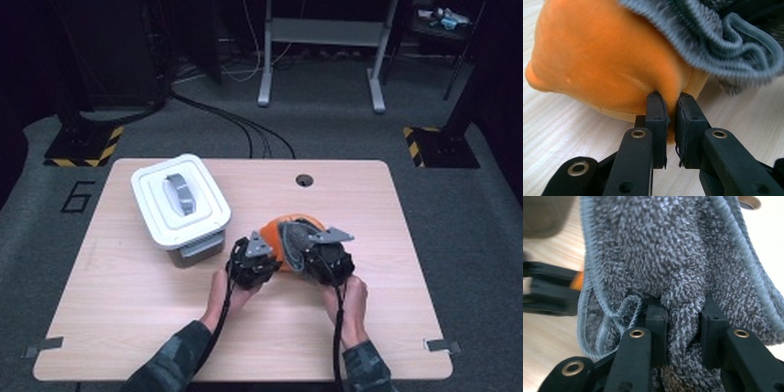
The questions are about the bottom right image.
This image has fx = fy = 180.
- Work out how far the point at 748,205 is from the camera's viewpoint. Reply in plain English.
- Estimated at 302 millimeters.
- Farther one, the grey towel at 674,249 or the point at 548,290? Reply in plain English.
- The point at 548,290 lies farther out.
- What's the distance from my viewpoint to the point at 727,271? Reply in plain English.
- It's roughly 87 millimeters from the lens.
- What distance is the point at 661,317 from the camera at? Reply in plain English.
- Somewhere near 73 millimeters.
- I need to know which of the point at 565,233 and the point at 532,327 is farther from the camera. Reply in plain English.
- I think the point at 565,233.
